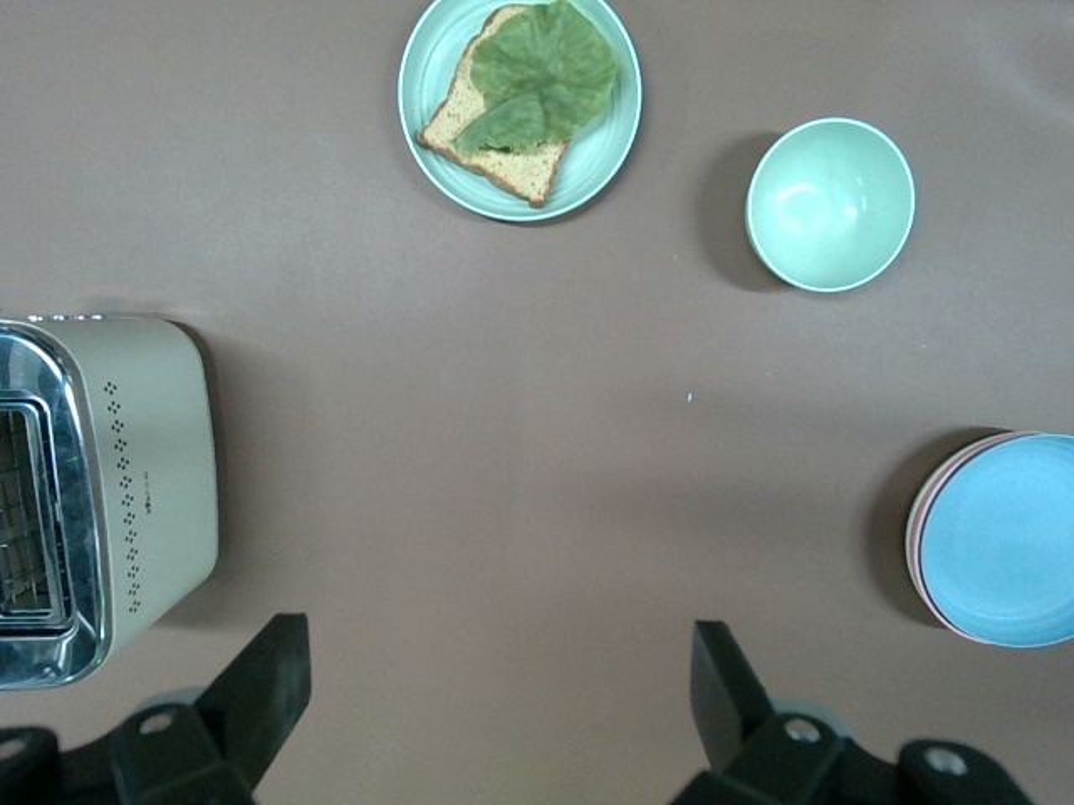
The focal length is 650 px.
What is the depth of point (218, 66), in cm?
54.3
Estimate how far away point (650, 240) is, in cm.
56.9
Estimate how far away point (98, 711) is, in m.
0.628
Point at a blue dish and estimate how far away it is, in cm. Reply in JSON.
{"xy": [1007, 540], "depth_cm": 59.2}
